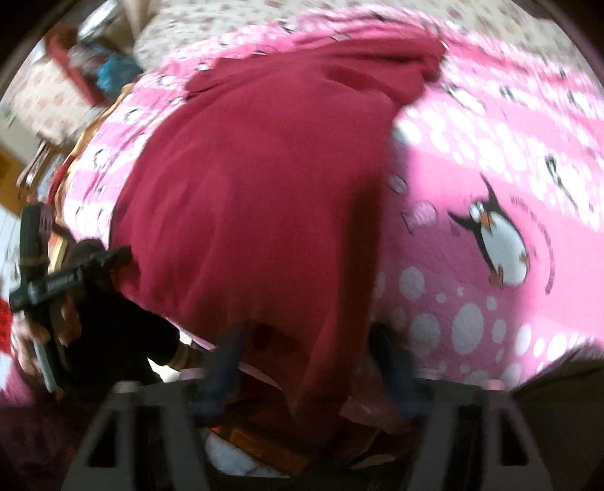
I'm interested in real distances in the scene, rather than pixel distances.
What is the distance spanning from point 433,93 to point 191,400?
24.6 centimetres

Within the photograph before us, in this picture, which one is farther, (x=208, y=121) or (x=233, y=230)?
(x=208, y=121)

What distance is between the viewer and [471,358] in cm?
9.0

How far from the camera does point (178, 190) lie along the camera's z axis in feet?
0.533

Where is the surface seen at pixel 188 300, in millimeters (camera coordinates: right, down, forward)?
(-80, 23, 148)

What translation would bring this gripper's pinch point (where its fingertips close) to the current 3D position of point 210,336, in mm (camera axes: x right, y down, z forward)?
(-65, 11, 17)

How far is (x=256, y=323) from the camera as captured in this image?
0.427 ft

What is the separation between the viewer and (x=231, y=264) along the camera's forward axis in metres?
0.134

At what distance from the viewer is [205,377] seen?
0.237ft

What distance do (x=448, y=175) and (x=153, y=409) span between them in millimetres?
172

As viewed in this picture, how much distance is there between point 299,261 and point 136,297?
16.6cm

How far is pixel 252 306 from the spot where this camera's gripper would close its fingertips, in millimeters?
34

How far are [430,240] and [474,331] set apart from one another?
0.169 ft

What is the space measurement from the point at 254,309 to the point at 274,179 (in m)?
0.077

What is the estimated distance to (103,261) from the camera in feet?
0.599

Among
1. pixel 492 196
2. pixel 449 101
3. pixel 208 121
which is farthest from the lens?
pixel 208 121

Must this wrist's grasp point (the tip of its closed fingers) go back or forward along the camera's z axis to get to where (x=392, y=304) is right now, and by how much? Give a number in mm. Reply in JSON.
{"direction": "back", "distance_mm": 23}

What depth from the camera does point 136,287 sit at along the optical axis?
178mm

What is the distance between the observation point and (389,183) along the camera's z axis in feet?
0.378

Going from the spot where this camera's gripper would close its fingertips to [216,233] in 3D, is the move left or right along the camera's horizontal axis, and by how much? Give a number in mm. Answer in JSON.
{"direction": "left", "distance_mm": 56}

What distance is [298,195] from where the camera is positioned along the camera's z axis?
0.125m

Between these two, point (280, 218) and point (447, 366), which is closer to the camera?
point (447, 366)

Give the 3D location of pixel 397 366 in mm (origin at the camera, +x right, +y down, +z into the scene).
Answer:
(36, 38, 78)

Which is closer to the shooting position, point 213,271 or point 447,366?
point 447,366

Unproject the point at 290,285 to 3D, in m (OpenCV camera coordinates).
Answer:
(-0.007, 0.009, 0.122)

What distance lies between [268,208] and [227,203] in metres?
0.030

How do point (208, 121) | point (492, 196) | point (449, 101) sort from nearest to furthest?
point (492, 196) < point (449, 101) < point (208, 121)
